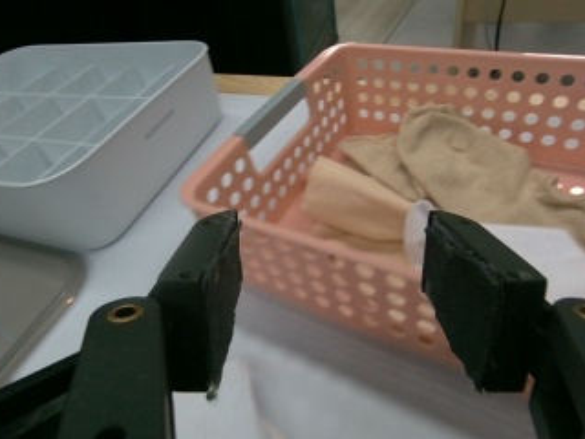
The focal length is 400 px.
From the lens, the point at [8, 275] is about 325 millimetres away.
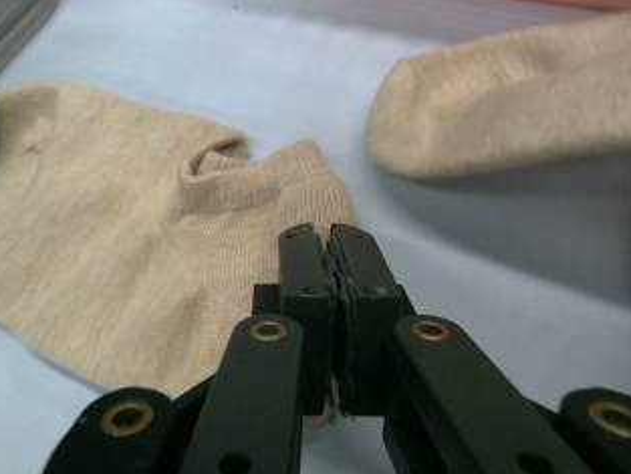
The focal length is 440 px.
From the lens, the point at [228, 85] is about 160 millimetres away.
